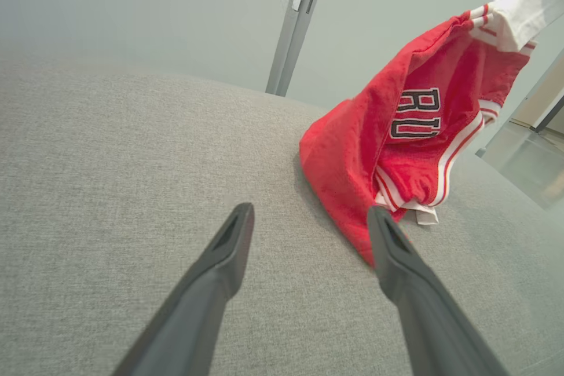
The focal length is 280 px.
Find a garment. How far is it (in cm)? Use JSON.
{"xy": [389, 174], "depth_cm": 28.2}
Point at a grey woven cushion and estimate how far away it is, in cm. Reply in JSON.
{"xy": [80, 204], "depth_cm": 18.1}
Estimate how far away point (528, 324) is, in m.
0.28
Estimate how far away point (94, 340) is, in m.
0.14
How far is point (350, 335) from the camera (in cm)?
19.3
